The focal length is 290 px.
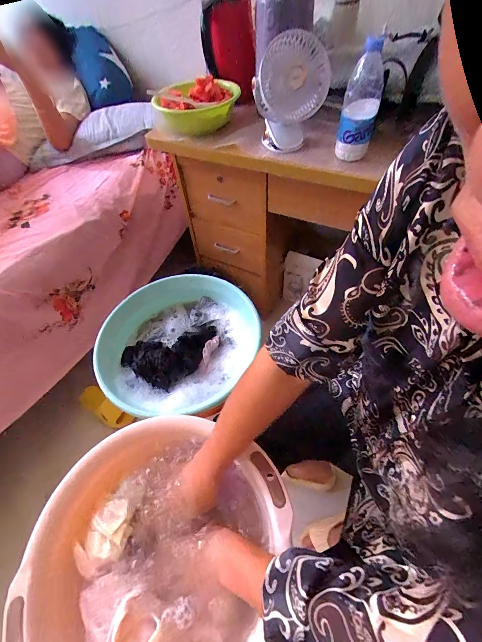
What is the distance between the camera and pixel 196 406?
0.540 metres

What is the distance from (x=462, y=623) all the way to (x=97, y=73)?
1.815 m

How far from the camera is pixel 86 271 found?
3.203ft

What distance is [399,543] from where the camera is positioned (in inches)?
16.31

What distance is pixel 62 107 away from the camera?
49.14 inches

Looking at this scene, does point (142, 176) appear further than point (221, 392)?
Yes

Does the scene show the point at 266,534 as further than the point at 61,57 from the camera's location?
No

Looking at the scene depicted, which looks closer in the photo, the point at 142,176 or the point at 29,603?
the point at 29,603

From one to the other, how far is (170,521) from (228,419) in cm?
19.5

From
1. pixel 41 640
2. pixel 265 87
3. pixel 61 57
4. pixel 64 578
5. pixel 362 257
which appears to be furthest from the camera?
pixel 61 57

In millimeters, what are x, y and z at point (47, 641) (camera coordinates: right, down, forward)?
(-246, 407, 369)

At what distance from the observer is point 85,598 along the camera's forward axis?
40.6 cm

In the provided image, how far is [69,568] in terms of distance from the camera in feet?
1.399

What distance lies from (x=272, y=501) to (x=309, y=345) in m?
0.269

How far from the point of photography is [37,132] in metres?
1.202

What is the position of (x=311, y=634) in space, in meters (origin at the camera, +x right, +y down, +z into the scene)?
(0.062, 0.276, 0.255)

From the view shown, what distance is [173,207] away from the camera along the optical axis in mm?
1267

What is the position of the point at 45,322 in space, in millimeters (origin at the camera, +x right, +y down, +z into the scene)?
(-582, 6, 866)

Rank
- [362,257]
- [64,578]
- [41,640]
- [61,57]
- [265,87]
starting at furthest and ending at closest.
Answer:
[61,57] > [265,87] > [64,578] > [41,640] > [362,257]

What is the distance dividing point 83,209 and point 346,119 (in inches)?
33.01

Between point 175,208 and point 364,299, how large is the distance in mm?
1173

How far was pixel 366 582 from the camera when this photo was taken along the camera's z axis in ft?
0.894

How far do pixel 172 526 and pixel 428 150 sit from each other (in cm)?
56.4
